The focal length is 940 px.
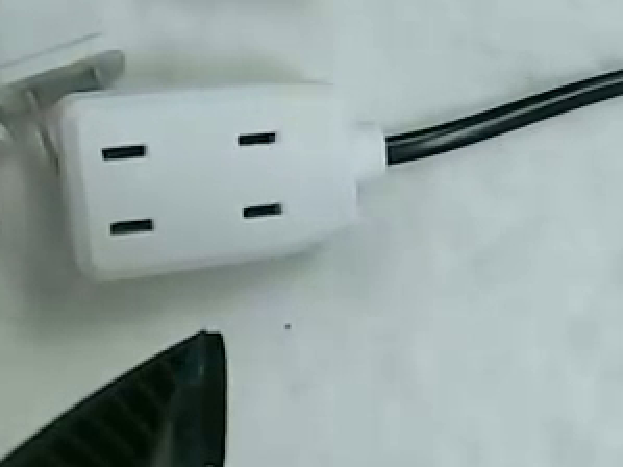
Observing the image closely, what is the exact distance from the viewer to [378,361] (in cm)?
18.3

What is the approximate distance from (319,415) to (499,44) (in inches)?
3.15

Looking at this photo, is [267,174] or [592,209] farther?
[592,209]

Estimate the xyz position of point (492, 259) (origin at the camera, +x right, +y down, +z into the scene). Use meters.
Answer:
(0.035, 0.005, 0.184)

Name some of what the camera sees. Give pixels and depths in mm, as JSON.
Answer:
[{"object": "white outlet block", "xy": [203, 180], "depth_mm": 158}]

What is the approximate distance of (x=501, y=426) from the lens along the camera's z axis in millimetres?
183

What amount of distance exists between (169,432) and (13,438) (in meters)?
0.081

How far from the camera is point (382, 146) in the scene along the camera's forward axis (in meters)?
0.176

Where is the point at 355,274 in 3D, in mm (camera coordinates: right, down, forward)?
(9, 8, 183)

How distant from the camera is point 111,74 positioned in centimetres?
17.5

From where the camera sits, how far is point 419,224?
184mm

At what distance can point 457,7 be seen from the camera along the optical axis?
0.184 m

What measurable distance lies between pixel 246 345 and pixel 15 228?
0.165 ft

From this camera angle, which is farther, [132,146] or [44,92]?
[44,92]

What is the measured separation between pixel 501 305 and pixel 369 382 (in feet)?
0.097

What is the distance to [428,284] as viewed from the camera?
183 millimetres

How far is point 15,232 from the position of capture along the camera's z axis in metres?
0.181

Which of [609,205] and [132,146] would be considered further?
[609,205]
